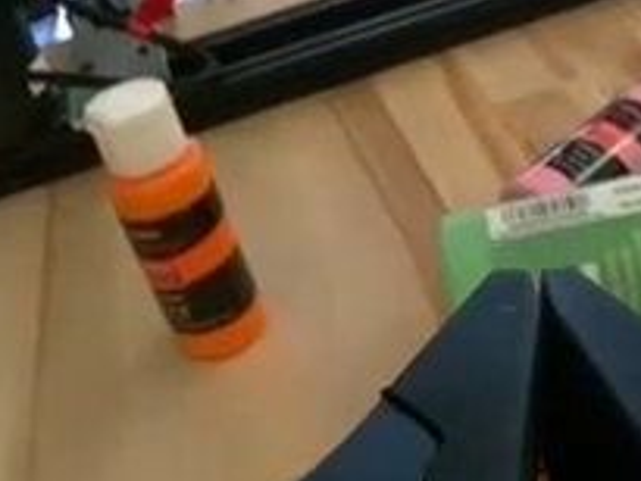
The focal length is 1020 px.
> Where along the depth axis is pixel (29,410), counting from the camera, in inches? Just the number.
14.8
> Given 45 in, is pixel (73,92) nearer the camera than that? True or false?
true
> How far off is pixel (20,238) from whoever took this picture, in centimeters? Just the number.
47.4
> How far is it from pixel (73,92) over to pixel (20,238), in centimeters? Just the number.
8.3
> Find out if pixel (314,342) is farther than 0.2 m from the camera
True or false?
true
